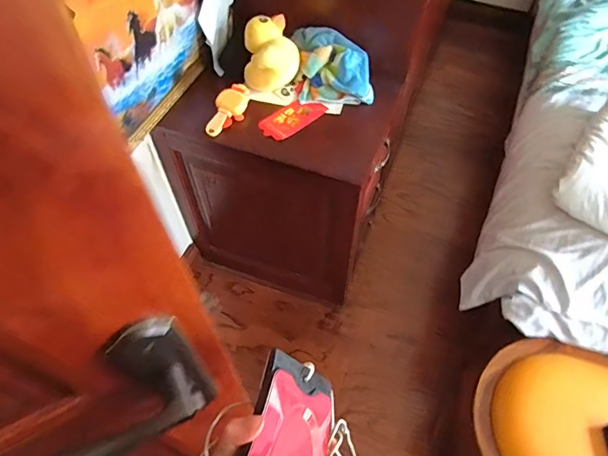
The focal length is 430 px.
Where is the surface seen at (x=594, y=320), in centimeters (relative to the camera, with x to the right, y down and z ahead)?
(68.2, 21.7, 97.3)

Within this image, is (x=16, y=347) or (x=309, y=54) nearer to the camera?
(x=16, y=347)

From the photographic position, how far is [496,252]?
111.4 centimetres

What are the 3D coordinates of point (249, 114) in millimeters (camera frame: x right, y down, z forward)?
(-139, -293, 1133)

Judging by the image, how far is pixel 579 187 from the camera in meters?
1.003

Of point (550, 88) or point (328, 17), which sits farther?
point (550, 88)

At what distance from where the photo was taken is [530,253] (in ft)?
3.343

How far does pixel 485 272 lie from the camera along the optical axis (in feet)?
3.643

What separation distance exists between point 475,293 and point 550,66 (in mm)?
917

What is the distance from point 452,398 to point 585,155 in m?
0.771

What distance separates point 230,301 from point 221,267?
0.448 ft

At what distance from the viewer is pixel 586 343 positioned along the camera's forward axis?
3.264ft

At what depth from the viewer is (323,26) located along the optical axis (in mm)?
1186

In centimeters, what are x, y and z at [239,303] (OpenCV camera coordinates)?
(-24.3, 28.9, 167.5)

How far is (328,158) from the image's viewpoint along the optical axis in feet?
3.557

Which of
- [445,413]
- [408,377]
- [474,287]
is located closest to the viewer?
[474,287]

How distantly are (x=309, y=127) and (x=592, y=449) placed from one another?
957 mm

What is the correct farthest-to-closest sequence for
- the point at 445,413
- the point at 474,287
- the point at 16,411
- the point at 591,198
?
1. the point at 445,413
2. the point at 474,287
3. the point at 591,198
4. the point at 16,411

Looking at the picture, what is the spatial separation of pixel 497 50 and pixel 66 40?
276.4 centimetres

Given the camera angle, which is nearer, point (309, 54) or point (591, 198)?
point (591, 198)

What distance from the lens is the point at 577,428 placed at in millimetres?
878

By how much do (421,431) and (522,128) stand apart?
40.01 inches

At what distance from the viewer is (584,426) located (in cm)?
87.8
